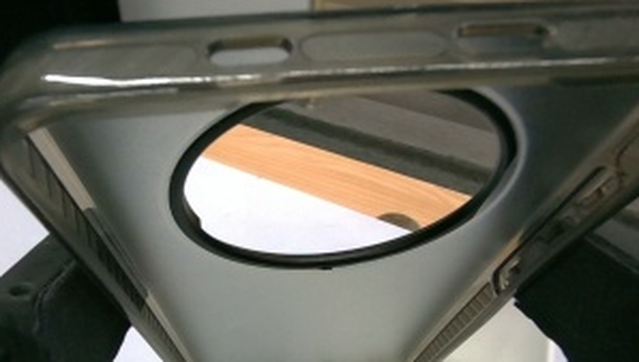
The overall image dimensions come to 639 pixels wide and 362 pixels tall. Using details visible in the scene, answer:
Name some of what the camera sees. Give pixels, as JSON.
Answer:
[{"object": "phone case", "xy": [348, 255]}]

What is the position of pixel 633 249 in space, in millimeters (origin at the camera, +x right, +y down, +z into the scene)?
(49, 11, 76)

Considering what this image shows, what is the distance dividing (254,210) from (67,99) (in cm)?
40.9

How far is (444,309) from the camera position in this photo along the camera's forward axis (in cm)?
9.9

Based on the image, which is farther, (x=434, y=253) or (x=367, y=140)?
(x=367, y=140)

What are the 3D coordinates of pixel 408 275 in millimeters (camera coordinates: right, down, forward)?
(16, 17, 85)

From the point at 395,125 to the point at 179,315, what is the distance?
1.635 metres

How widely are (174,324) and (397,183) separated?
0.445 metres

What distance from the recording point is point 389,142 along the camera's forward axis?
1.609 meters

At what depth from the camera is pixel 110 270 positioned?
2.69 inches

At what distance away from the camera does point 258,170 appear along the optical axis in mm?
520

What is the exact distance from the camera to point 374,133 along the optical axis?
163.9 centimetres

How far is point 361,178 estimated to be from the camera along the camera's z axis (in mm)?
522

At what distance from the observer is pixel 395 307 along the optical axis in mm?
96

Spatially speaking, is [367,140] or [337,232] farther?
[367,140]

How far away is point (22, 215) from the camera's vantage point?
0.420m
